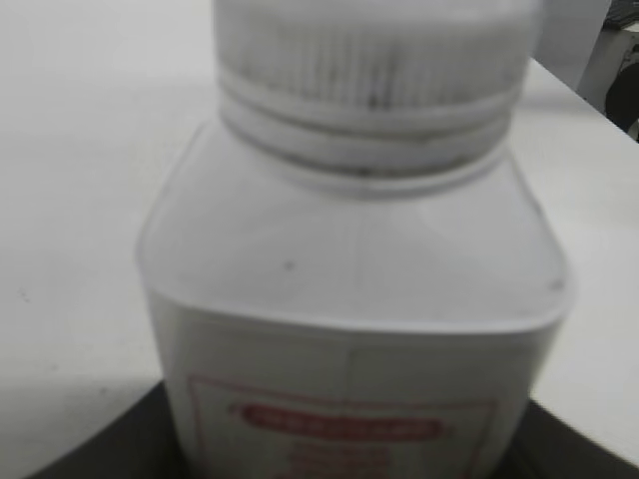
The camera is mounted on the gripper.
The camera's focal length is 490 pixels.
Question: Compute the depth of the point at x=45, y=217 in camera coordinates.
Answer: Around 209 millimetres.

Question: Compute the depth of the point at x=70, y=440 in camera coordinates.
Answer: Around 137 millimetres.

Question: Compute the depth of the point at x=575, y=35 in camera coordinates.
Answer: Around 568 millimetres.

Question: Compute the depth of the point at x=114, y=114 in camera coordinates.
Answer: Around 282 millimetres.

